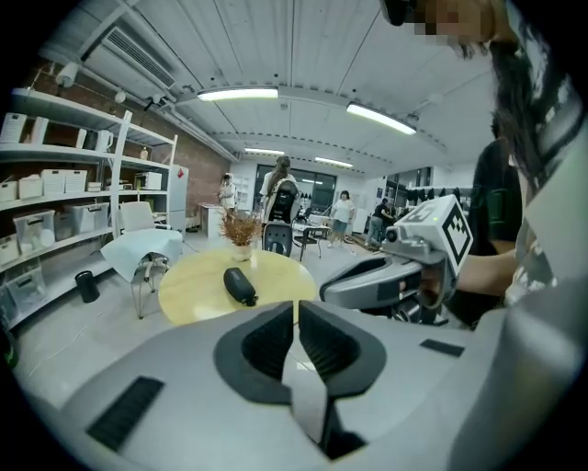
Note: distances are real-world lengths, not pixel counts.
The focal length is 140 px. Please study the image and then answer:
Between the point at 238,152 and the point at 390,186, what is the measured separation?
5.84m

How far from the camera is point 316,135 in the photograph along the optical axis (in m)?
3.02

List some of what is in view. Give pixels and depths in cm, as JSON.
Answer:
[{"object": "dark oblong case", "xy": [241, 287], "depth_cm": 36.8}]

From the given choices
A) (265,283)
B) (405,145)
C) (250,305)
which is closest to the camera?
(250,305)

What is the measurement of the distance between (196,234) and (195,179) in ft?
4.80

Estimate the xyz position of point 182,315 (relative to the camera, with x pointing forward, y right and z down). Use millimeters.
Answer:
(267, -292, 209)

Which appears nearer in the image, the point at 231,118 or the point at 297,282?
the point at 297,282

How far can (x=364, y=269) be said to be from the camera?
17.5 centimetres

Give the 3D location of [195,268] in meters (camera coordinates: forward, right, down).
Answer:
(0.486, -0.410, 0.140)

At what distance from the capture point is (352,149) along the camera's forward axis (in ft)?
11.06

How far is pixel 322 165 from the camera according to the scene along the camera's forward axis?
4336 mm

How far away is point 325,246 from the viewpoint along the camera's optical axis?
3.57 m

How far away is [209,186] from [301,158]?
3.11 m

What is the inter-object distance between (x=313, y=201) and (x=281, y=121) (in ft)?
8.48

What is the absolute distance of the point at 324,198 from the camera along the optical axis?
4.54 metres

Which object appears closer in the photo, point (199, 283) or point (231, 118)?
point (199, 283)

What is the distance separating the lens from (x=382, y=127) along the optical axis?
2006 millimetres

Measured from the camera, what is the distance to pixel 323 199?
4545 mm
